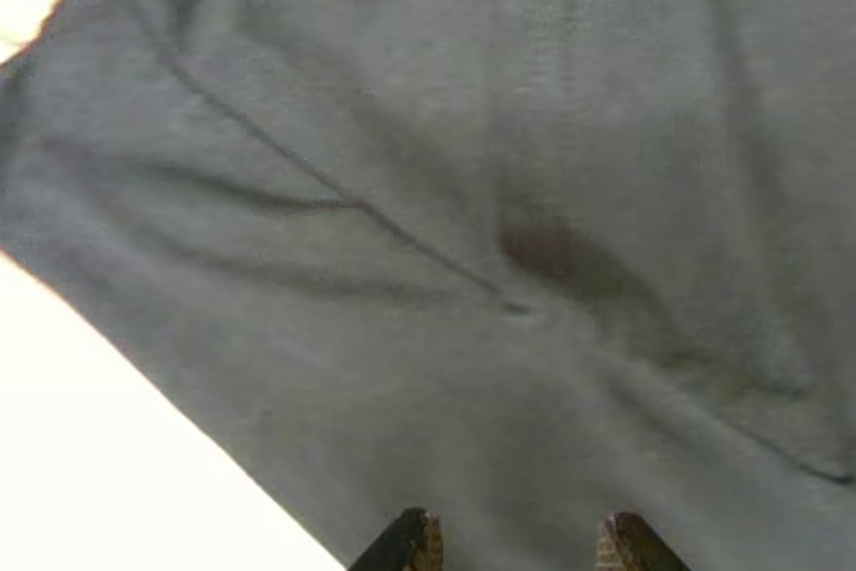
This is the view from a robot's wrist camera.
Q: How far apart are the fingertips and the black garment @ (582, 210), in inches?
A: The black garment is located 4.0 inches from the end effector's fingertips.
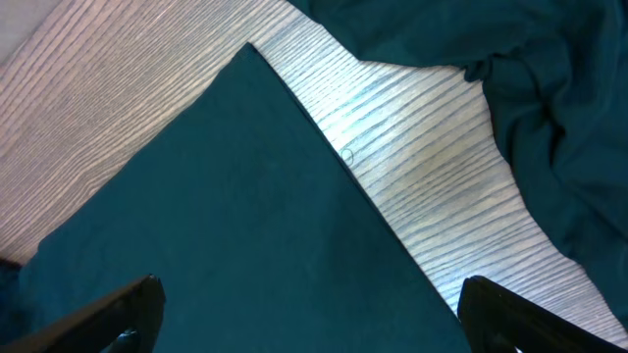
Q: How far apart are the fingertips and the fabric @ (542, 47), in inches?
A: The fabric @ (542, 47) is located 9.3 inches from the end effector's fingertips.
